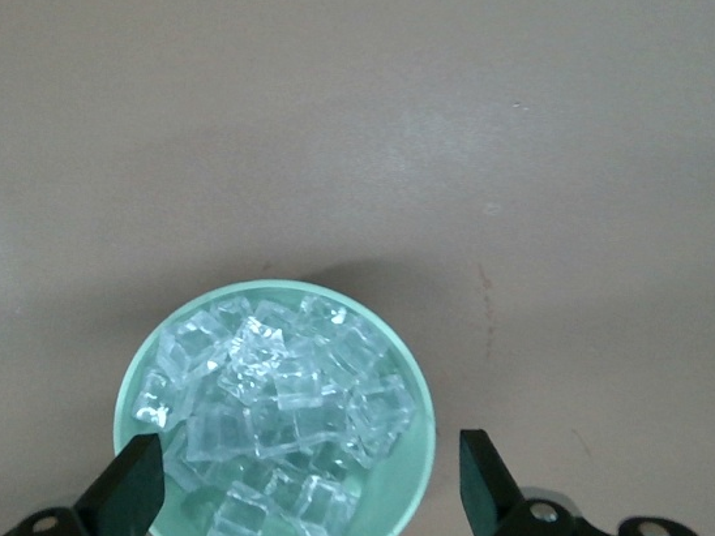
**Can you tell if the bowl @ (401, 491) is closer to the camera than the surface at (510, 206)?**
yes

**Can you tell if the surface at (313, 333) is closer to the camera than the surface at (492, 240)?**
yes

**Can you tell if the ice @ (270, 427) is closer to the camera than the surface at (713, 387)?**
yes

